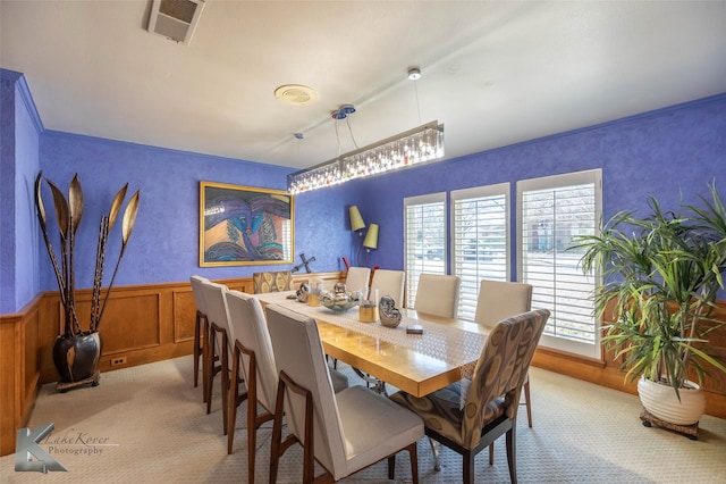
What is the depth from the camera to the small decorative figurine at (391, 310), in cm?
221.3
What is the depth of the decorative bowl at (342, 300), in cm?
260.4
